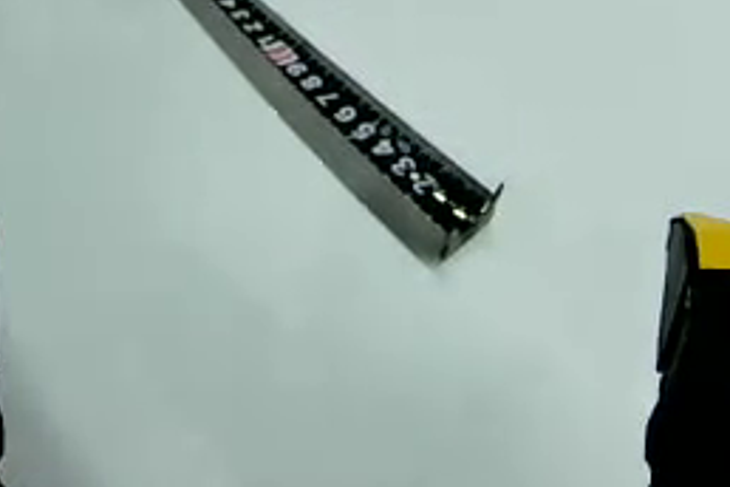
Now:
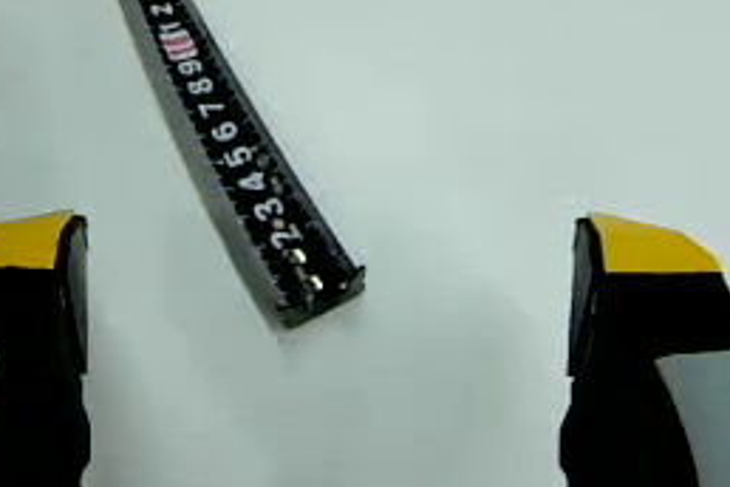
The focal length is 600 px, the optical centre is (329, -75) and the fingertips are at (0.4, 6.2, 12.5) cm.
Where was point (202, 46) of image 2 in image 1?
[301, 51]
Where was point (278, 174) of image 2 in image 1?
[403, 137]
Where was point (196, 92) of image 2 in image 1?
[309, 87]
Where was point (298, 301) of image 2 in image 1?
[453, 231]
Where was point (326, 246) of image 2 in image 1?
[461, 183]
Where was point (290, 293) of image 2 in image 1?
[445, 226]
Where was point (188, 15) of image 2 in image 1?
[278, 28]
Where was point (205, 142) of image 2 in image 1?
[334, 125]
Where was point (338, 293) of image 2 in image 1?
[478, 218]
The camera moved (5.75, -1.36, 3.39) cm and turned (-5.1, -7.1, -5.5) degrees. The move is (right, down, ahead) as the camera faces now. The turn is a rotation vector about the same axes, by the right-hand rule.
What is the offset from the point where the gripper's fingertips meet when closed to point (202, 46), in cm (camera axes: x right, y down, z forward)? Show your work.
In image 1: (301, 51)
Lens distortion: small
With the camera's turn undone = (301, 51) rotated by (5.1, 7.1, 5.5) degrees = (366, -3)
Parallax in x = 366 - 202 = 164 px
Pixels from centre = 366 - 329 = 37 px
Depth = (focal length * move right - pixels from centre * move ahead) / parallax = (600 * 5.75 - 37 * 3.39) / 164 = (3450 - 125.43) / 164 = 3324.57 / 164 = 20.3 cm
Right of the camera: about -4.4 cm
Down from the camera: about 4.2 cm
From the fingertips = (right, down, depth) - fingertips = (-4.4, 4.2, 20.3) - (0.4, 6.2, 12.5) = (-4.8, -2.0, 7.8) cm
Between the fingers? no
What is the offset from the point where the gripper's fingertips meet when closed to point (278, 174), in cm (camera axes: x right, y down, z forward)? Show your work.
In image 1: (403, 137)
Lens distortion: significant, but it mostly cancels in the depth
With the camera's turn undone = (403, 137) rotated by (5.1, 7.1, 5.5) degrees = (459, 92)
Parallax in x = 459 - 278 = 181 px
Pixels from centre = 459 - 329 = 130 px
Depth = (focal length * move right - pixels from centre * move ahead) / parallax = (600 * 5.75 - 130 * 3.39) / 181 = (3450 - 440.7) / 181 = 3009.3 / 181 = 16.6 cm
Right of the camera: about -1.5 cm
Down from the camera: about 7.3 cm
From the fingertips = (right, down, depth) - fingertips = (-1.5, 7.3, 16.6) - (0.4, 6.2, 12.5) = (-1.9, 1.1, 4.1) cm
Between the fingers? no
